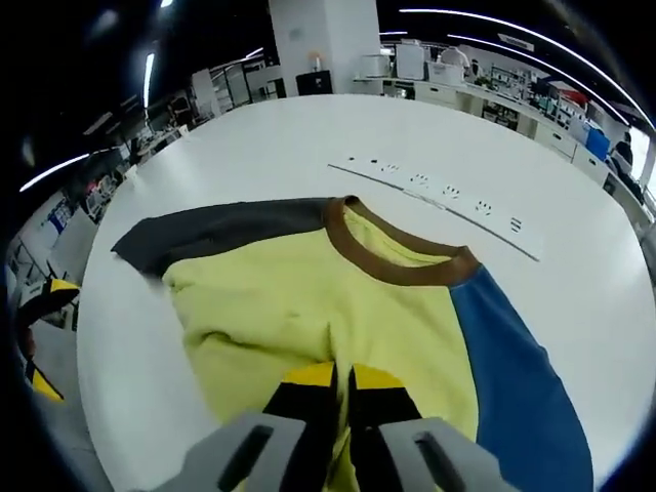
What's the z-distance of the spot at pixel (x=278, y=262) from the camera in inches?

7.0 inches

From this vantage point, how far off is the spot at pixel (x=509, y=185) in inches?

9.1 inches

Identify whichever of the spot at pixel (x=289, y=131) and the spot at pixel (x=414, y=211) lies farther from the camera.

The spot at pixel (x=289, y=131)

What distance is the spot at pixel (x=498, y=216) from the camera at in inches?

7.6 inches

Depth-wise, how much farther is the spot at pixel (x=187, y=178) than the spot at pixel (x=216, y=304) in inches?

9.1 inches

